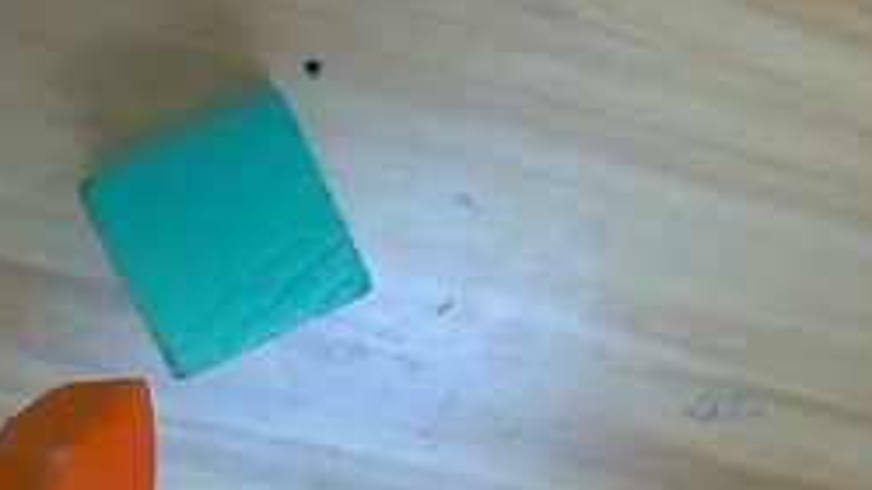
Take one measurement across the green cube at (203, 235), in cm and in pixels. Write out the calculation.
Physical span ≈ 4.0 cm
Opposite edges: (119, 275), (322, 180)
Span in the image = √((322 − 119)² + (275 − 180)²) = 224 px
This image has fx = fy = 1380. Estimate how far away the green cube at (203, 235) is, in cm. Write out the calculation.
Distance from the camera = focal length × physical span ÷ span in the image = 1380 × 4.0 ÷ 224 = 24.6 cm
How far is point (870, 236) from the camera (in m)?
0.32
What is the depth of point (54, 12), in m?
0.27
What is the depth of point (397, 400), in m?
0.31
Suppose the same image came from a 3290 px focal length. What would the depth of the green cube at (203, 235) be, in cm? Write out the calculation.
Distance from the camera = focal length × physical span ÷ span in the image = 3290 × 4.0 ÷ 224 = 58.8 cm
